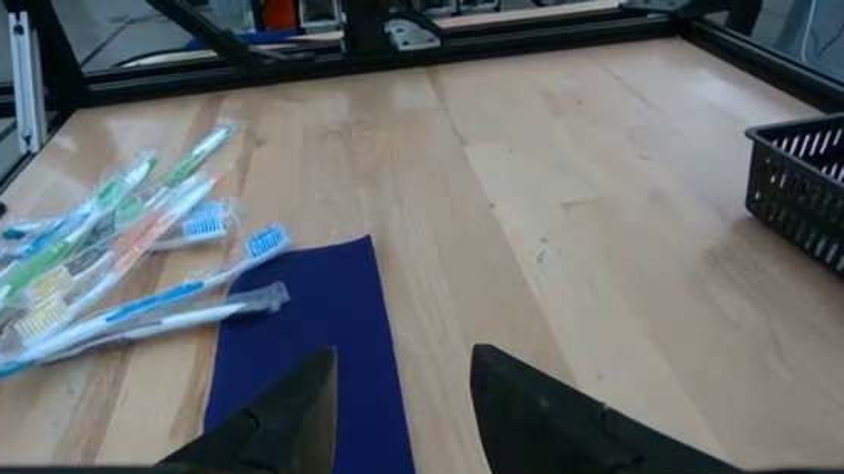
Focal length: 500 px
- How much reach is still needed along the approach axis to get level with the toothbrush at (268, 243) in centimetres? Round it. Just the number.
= 22
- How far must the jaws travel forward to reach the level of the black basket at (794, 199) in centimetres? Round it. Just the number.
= 18
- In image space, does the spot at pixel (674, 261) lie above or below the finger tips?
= above
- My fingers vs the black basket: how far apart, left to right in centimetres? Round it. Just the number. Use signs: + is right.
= 24
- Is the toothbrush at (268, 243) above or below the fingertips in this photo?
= above
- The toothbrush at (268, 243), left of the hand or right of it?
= left
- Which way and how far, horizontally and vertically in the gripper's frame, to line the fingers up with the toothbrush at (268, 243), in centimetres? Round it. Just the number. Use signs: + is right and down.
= [-7, 4]
